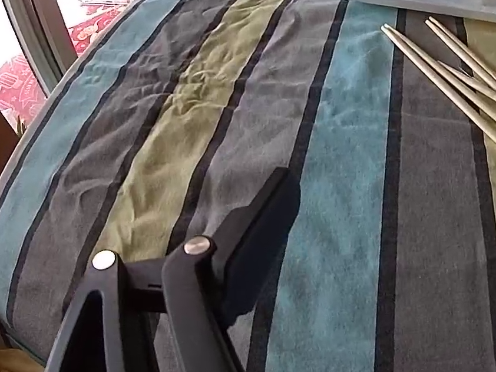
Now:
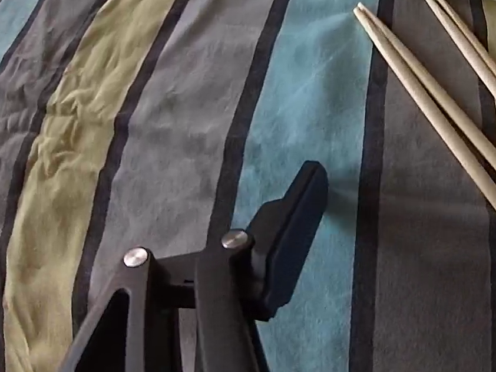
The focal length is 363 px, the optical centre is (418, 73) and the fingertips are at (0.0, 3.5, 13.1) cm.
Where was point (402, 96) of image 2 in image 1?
[413, 68]
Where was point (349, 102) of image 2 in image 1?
[381, 71]
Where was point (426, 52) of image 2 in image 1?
[427, 47]
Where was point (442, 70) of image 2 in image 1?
[437, 55]
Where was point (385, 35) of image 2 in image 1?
[401, 38]
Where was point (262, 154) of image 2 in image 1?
[332, 94]
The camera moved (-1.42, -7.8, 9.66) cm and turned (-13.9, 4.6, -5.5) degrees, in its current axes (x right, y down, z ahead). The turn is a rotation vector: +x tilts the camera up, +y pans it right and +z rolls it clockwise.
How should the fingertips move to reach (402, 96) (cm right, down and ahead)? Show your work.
Same point in image 1: (413, 68)
Lens distortion: small
With the camera's turn undone = (413, 68) rotated by (13.9, -4.6, 5.5) degrees = (388, -24)
Disparity in y = -24 - 96 = -120 px
Pixels from centre = -24 - 73 = -97 px
Depth = (focal length * move down - pixels from centre * move ahead) / disparity = (363 * (-7.8) - (-97) * 9.66) / (-120) = (-2831.4 - (-937.02)) / (-120) = -1894.38 / (-120) = 15.8 cm
Right of the camera = (x - centre x) * depth / focal length = (402 - 418) * 15.8 / 363 = -0.7 cm
Down from the camera = (y - centre y) * depth / focal length = (96 - 73) * 15.8 / 363 = 1.0 cm
Offset = (right, down, depth) - fingertips = (-0.7, 1.0, 15.8) - (0.0, 3.5, 13.1) = (-0.7, -2.5, 2.7) cm
Between the fingers? no
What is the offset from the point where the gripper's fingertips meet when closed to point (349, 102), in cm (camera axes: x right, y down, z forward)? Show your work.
Same point in image 1: (381, 71)
Lens distortion: small
With the camera's turn undone = (381, 71) rotated by (13.9, -4.6, 5.5) degrees = (354, -25)
Disparity in y = -25 - 102 = -127 px
Pixels from centre = -25 - 73 = -98 px
Depth = (focal length * move down - pixels from centre * move ahead) / disparity = (363 * (-7.8) - (-98) * 9.66) / (-127) = (-2831.4 - (-946.68)) / (-127) = -1884.72 / (-127) = 14.8 cm
Right of the camera = (x - centre x) * depth / focal length = (349 - 418) * 14.8 / 363 = -2.8 cm
Down from the camera = (y - centre y) * depth / focal length = (102 - 73) * 14.8 / 363 = 1.2 cm
Offset = (right, down, depth) - fingertips = (-2.8, 1.2, 14.8) - (0.0, 3.5, 13.1) = (-2.8, -2.3, 1.7) cm
Between the fingers? no
